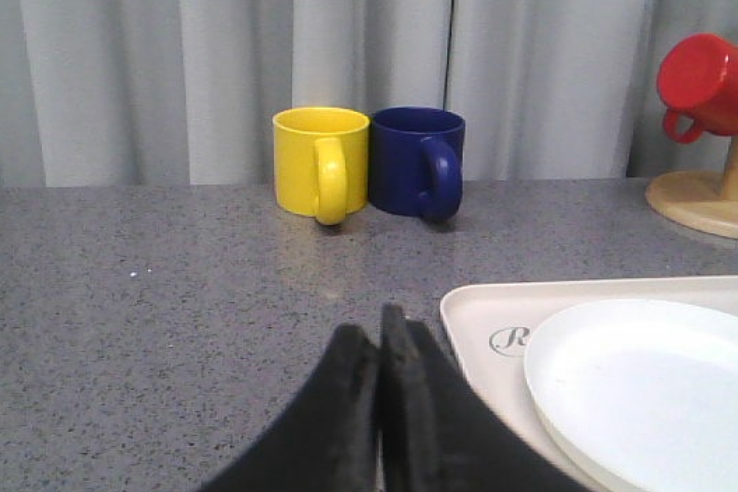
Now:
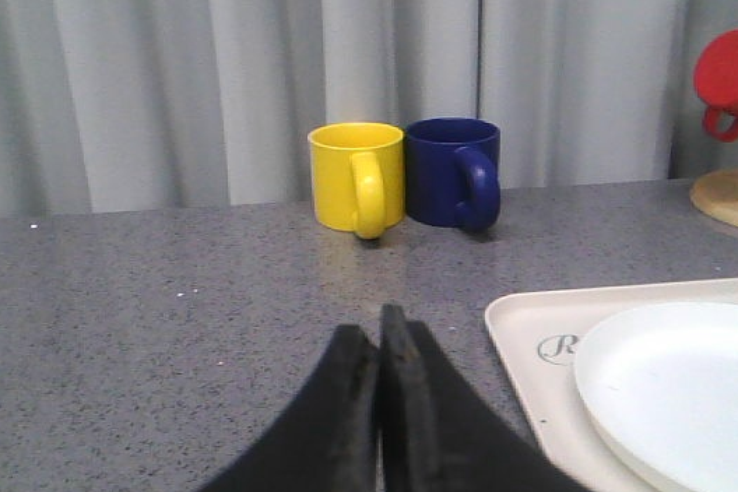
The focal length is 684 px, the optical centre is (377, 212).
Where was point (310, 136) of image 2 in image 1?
[275, 119]
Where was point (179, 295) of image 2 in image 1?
[132, 275]
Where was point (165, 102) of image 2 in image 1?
[126, 77]
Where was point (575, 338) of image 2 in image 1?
[526, 331]
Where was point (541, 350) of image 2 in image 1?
[493, 341]
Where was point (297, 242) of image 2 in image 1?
[256, 225]
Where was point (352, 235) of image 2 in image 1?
[313, 220]
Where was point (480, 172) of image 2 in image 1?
[443, 163]
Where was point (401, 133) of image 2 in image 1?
[367, 120]
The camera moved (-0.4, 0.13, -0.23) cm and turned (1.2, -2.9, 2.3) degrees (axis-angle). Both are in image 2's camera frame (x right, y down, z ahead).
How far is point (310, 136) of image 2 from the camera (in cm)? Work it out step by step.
In image 1: (275, 119)
Lens distortion: small
With the camera's turn undone = (275, 119) rotated by (-1.2, 2.9, -2.3) degrees = (307, 138)
Parallax in x = 307 - 310 = -3 px, too small to triangulate
Estimated depth ≈ 63.2 cm
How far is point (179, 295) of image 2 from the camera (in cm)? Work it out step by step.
In image 1: (132, 275)
Lens distortion: small
With the camera's turn undone = (132, 275) rotated by (-1.2, 2.9, -2.3) degrees = (173, 297)
Parallax in x = 173 - 179 = -6 px, too small to triangulate
Estimated depth ≈ 52.8 cm
